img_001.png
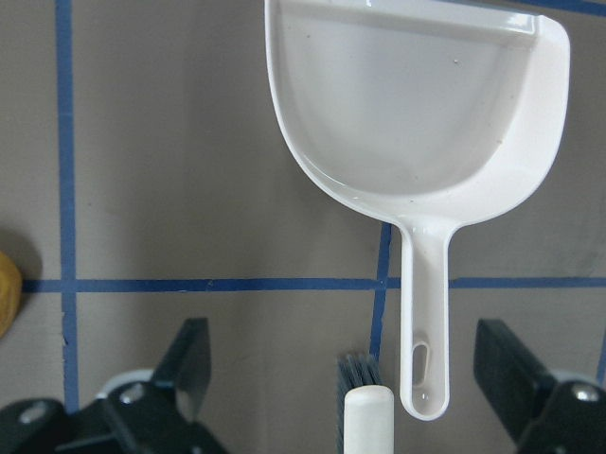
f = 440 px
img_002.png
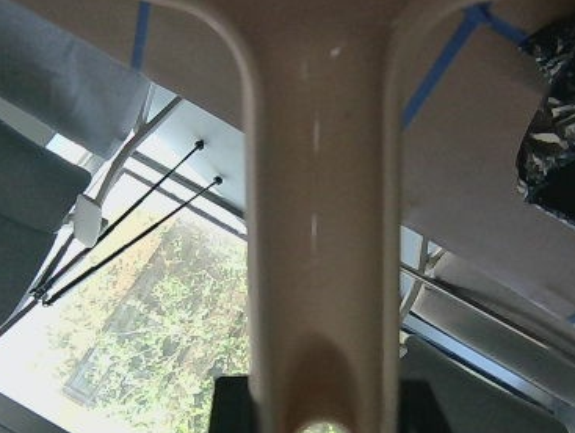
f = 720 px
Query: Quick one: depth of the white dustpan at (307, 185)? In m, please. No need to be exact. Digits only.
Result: 0.13
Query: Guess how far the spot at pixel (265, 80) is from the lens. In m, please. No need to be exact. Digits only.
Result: 0.13
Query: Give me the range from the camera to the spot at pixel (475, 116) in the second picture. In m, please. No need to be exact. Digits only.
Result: 0.53
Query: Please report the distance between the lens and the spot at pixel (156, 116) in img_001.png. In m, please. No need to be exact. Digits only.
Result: 0.30
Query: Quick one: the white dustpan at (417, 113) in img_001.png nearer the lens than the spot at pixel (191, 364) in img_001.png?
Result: No.
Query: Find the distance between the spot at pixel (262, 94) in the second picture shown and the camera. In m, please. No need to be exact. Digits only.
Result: 0.13
